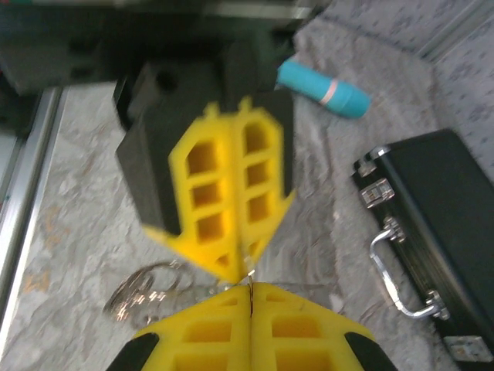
Question: To be placed on the chrome handle @ <434, 308>, does the black case @ <426, 191> have to go down or up in the frame?
1. up 2. down
Answer: 2

Question: Would the fingertips undershoot the level of the black case @ <426, 191> were the gripper moved 100 millimeters forward along its axis?
1. Yes 2. No
Answer: 1

Question: How should the gripper move sideways to get away from the chrome handle @ <434, 308>: to the left or to the right?
1. left 2. right
Answer: 1

